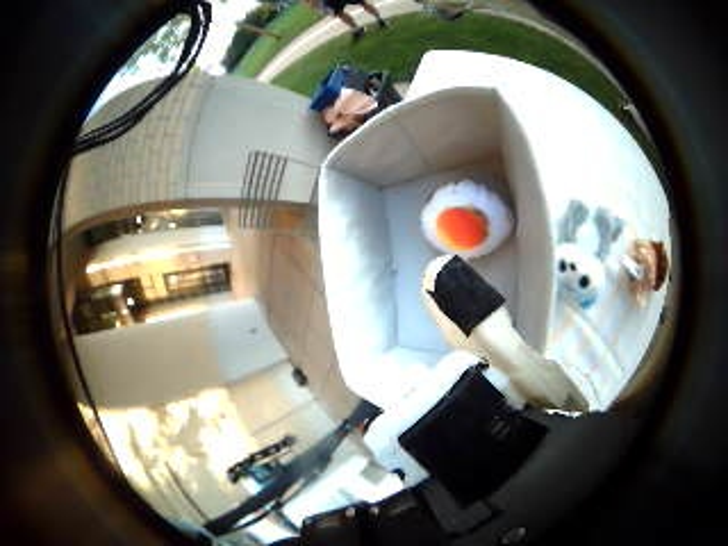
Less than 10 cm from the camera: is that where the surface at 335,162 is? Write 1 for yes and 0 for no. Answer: 0
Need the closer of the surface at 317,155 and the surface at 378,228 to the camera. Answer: the surface at 378,228
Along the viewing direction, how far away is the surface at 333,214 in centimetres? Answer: 23.4 cm
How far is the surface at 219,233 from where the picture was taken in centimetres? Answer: 403.2 cm
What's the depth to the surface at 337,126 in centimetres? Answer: 96.3 cm
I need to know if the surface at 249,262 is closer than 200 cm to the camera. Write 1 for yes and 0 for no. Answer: 0
